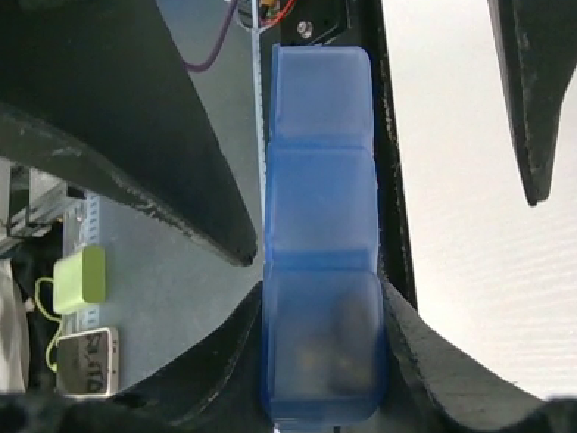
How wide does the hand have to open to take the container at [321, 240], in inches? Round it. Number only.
1
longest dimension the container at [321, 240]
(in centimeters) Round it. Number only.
8
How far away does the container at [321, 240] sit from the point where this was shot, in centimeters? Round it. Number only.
11
